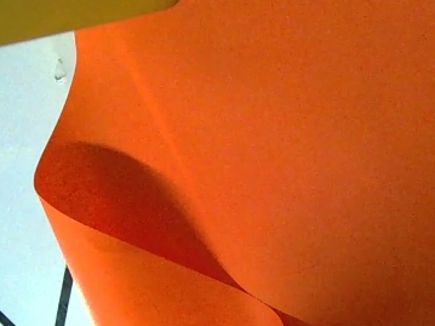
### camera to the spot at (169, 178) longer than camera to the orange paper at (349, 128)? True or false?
true

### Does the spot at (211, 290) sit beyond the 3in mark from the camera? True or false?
true

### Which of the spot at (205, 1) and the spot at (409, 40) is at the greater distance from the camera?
the spot at (205, 1)

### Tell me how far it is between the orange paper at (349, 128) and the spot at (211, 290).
1.8in

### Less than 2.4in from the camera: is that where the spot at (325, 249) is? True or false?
false

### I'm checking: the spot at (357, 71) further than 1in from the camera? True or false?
true

